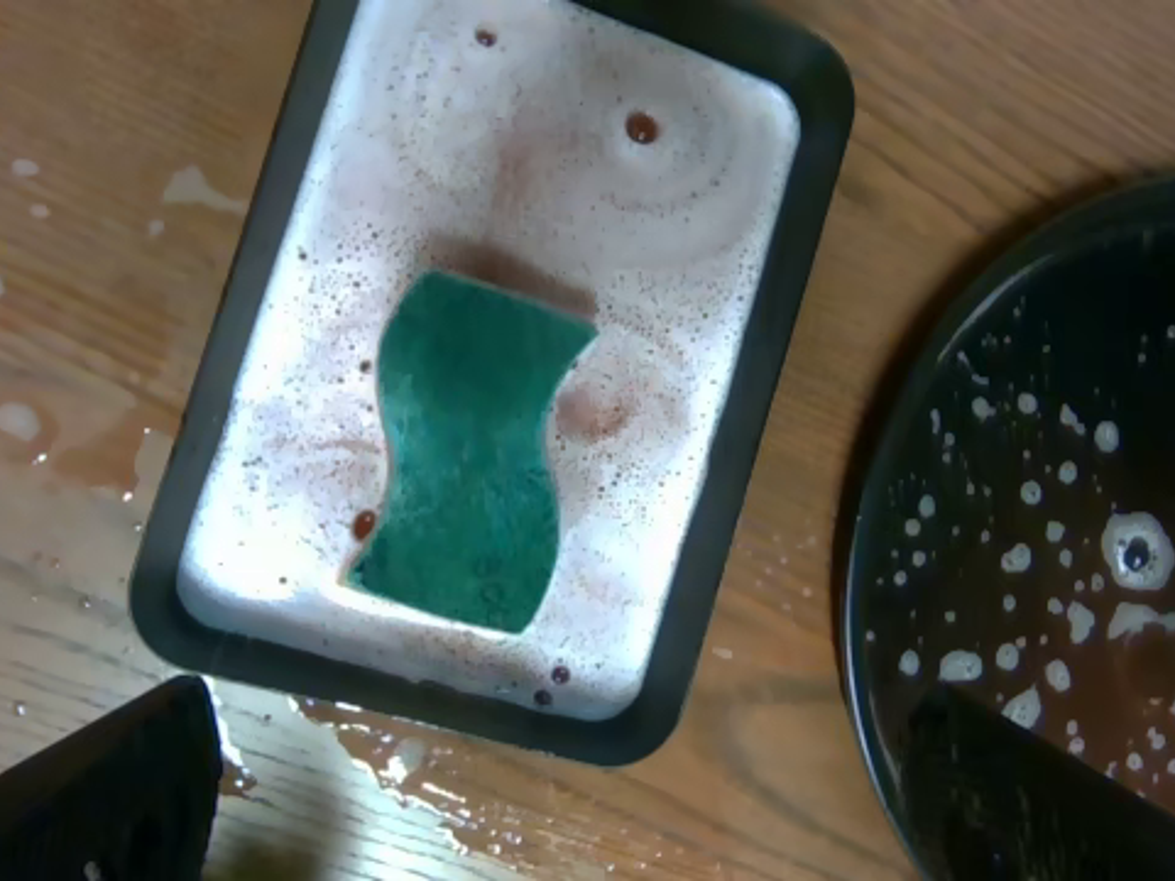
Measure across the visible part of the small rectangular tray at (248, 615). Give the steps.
Actual size ≈ 19.5 cm
Opposite edges: (234, 269), (763, 422)
Size in pixels = √((763 - 234)² + (422 - 269)²) = 551 px
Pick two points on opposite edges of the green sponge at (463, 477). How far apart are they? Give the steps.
Actual size ≈ 11.4 cm
Opposite edges: (439, 614), (497, 289)
Size in pixels = √((497 - 439)² + (614 - 289)²) = 330 px
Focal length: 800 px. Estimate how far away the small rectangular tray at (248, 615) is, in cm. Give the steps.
Distance = focal length · actual size / size in pixels = 800 · 19.5 / 551 = 28.3 cm
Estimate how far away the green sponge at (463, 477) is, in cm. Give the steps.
Distance = focal length · actual size / size in pixels = 800 · 11.4 / 330 = 27.6 cm
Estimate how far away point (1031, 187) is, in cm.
34.5
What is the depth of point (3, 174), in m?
0.27
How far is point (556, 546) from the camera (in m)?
0.28
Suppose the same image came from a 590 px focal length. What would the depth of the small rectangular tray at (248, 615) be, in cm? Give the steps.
Distance = focal length · actual size / size in pixels = 590 · 19.5 / 551 = 20.9 cm
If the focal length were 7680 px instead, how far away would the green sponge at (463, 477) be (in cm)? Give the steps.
Distance = focal length · actual size / size in pixels = 7680 · 11.4 / 330 = 265.3 cm
